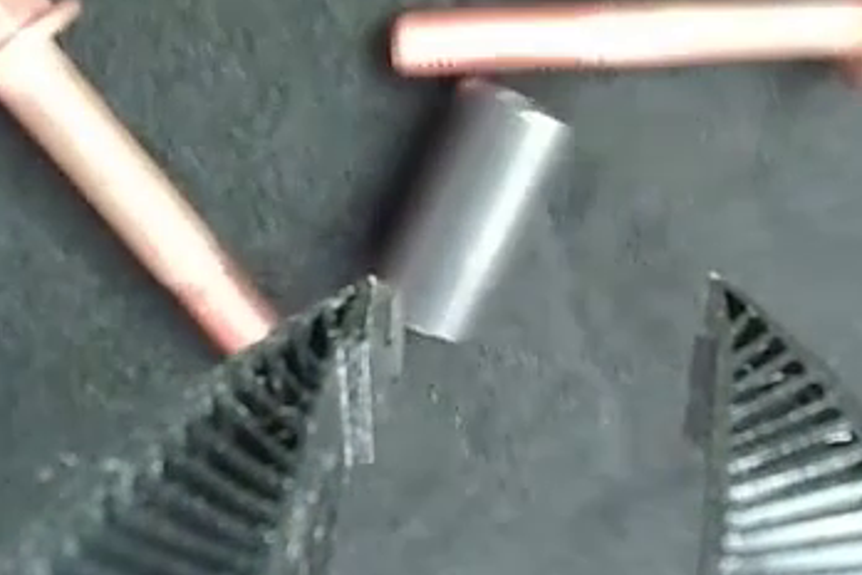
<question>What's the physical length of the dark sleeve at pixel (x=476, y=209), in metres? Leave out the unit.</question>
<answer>0.042</answer>
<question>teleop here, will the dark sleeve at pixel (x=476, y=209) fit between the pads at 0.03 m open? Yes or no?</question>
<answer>yes</answer>
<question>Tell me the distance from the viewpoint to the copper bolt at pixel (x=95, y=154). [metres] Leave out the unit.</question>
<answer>0.166</answer>
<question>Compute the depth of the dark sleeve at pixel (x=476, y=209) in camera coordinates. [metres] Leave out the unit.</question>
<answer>0.178</answer>
